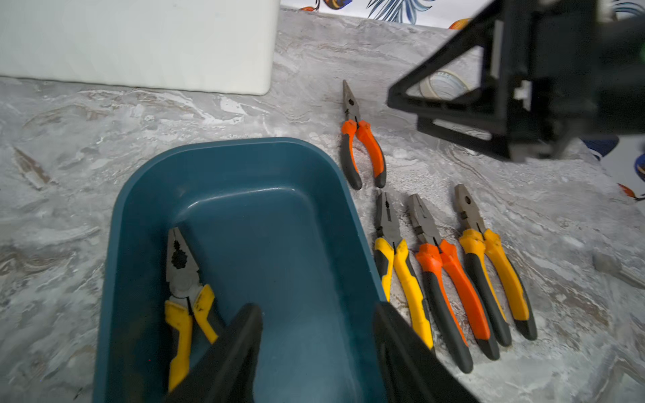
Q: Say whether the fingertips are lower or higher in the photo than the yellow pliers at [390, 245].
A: Lower.
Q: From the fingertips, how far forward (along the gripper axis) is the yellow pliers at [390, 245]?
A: 12.1 centimeters.
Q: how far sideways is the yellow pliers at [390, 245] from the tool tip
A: Right: 7.5 centimeters.
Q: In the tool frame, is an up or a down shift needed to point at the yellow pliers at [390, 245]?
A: Down.
